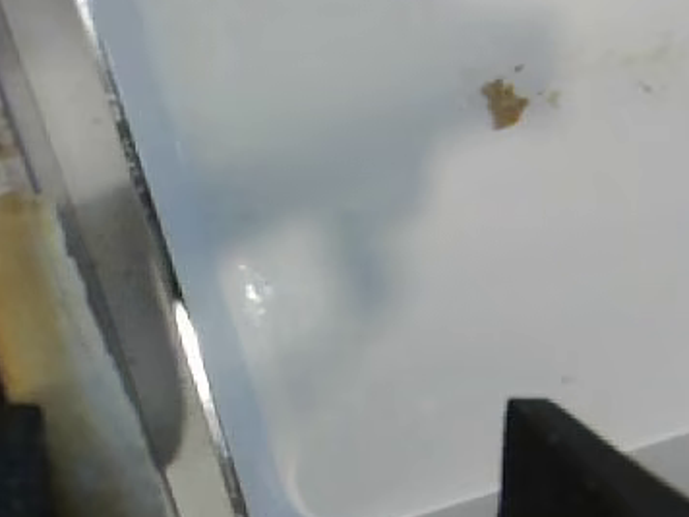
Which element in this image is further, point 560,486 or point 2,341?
point 2,341

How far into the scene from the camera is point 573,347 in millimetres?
234

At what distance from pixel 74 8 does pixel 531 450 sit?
0.457 ft

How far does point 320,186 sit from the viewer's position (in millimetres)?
213

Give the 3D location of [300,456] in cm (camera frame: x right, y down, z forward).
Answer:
(-1.0, 4.7, 22.7)

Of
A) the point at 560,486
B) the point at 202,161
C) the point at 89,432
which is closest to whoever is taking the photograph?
the point at 560,486

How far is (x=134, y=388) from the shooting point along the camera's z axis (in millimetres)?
218

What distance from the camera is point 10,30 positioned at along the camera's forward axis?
19.5cm

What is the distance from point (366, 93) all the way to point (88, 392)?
10.7 centimetres

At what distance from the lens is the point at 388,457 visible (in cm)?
23.1

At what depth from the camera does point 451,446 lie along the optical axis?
23.4 centimetres

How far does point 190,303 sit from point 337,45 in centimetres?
6.6

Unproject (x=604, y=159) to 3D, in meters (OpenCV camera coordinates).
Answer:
(0.060, -0.023, 0.225)

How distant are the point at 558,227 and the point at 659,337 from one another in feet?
0.13

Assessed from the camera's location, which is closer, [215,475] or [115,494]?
[115,494]

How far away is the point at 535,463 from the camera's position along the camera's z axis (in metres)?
0.11

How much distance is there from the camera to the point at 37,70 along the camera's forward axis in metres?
0.20

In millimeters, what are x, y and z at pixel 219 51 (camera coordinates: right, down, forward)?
(-27, -45, 202)

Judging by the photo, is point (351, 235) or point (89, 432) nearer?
point (89, 432)

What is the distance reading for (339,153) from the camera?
21.3 centimetres

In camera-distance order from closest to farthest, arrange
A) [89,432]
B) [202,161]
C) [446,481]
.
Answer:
[89,432] → [202,161] → [446,481]

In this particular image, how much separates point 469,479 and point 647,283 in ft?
0.21
